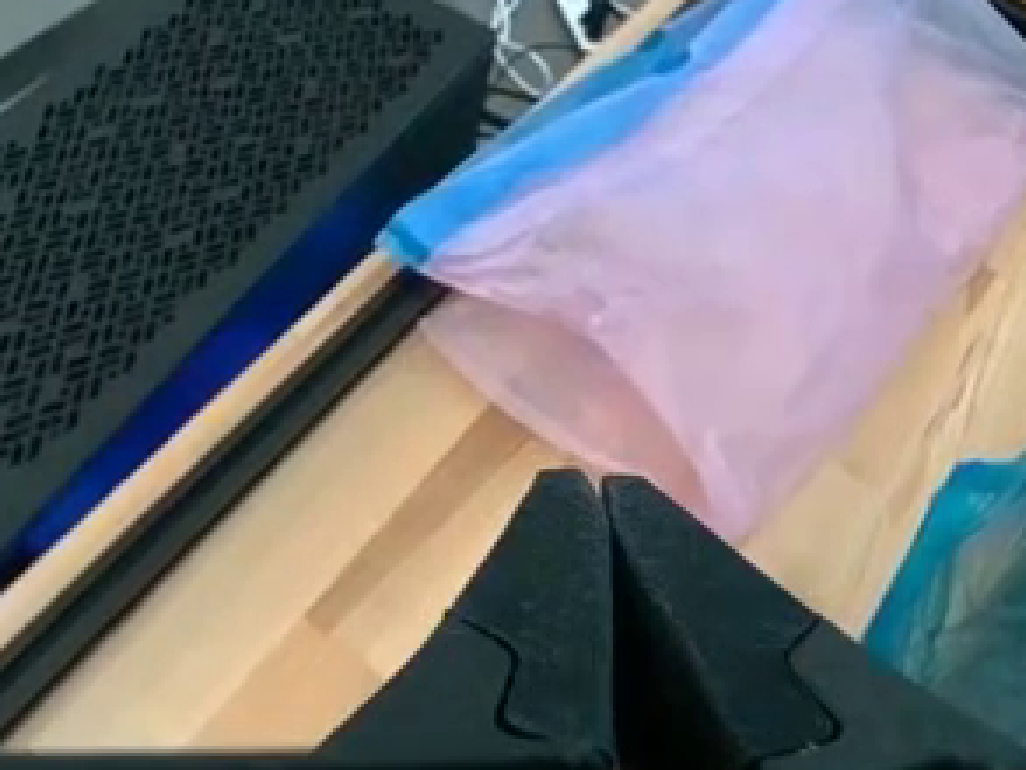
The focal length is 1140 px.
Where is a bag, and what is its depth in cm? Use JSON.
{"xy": [702, 239], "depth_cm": 54.6}
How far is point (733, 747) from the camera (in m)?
0.063
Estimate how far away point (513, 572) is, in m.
0.082
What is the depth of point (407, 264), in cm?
52.9
